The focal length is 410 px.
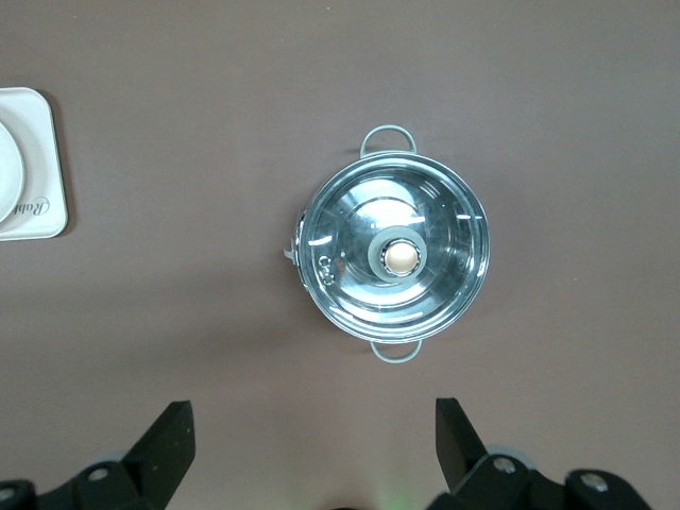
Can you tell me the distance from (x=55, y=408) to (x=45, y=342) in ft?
0.371

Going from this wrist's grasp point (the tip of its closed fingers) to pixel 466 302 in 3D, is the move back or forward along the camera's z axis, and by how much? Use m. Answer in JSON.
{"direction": "forward", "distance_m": 0.364}

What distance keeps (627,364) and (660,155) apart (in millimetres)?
345

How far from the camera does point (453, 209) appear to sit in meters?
0.550

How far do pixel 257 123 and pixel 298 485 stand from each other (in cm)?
60.1

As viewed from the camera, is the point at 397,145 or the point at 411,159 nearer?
the point at 411,159

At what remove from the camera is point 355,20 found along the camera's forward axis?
1.976 ft

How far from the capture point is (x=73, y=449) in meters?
0.681

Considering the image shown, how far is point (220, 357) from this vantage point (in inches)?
26.28

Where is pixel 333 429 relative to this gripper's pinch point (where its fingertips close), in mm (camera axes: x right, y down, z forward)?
(-5, 232, 526)

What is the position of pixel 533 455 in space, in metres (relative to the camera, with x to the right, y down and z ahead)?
(0.331, 0.344, 0.706)

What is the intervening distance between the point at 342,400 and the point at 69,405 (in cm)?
45.0

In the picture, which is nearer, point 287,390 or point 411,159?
point 411,159

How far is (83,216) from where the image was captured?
2.070 feet

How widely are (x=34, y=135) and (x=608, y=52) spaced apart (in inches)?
34.27

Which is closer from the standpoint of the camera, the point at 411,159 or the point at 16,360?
the point at 411,159

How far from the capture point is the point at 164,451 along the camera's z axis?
0.406 ft

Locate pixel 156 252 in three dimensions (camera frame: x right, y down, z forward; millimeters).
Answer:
(-291, -7, 642)

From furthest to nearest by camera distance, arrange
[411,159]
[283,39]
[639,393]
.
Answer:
[639,393]
[283,39]
[411,159]

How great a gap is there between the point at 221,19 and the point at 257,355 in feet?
1.689

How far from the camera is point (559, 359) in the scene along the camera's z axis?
68.3 cm

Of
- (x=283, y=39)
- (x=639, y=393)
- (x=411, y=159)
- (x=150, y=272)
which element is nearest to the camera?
(x=411, y=159)

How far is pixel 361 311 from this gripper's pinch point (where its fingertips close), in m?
0.416

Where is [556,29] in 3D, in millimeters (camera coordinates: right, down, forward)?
(320, -341, 610)

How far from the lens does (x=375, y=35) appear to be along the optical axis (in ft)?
1.987

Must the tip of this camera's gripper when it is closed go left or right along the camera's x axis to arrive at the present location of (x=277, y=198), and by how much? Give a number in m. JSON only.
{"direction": "left", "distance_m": 0.089}

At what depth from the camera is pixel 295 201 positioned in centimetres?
63.6
